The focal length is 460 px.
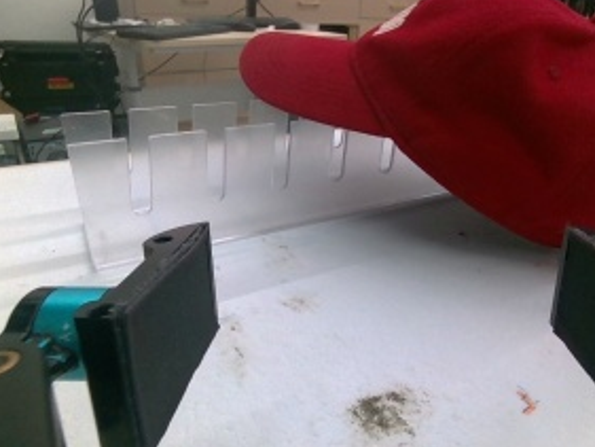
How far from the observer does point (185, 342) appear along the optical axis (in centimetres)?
8.9

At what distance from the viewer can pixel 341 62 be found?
9.56 inches

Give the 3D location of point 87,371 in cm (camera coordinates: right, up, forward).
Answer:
(-3.1, -2.2, 7.0)

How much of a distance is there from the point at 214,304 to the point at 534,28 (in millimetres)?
204

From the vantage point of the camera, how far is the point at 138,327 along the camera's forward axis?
71 millimetres

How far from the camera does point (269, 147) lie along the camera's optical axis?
265 millimetres

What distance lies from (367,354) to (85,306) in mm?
140

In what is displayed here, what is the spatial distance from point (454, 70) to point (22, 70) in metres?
2.71

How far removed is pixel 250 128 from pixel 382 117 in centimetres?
7.2

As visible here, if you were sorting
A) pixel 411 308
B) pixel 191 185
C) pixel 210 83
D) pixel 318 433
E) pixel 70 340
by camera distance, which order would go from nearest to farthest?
1. pixel 70 340
2. pixel 318 433
3. pixel 411 308
4. pixel 191 185
5. pixel 210 83

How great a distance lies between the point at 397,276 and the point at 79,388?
0.15m

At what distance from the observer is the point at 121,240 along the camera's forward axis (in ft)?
0.81

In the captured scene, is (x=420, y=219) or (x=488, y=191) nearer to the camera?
(x=488, y=191)

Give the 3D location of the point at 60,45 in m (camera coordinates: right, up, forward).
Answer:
(-1.151, 0.868, 2.354)

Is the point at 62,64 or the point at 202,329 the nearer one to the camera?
the point at 202,329

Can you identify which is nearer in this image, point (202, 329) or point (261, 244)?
point (202, 329)

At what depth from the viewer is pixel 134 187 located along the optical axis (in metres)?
0.24

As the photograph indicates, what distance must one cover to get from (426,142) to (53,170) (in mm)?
299

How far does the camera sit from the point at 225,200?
0.870 ft

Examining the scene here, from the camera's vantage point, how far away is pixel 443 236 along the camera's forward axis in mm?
285

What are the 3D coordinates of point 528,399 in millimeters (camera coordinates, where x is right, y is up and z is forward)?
(88, -67, 166)

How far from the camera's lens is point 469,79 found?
21.9 cm

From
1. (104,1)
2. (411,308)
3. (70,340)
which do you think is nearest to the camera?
(70,340)
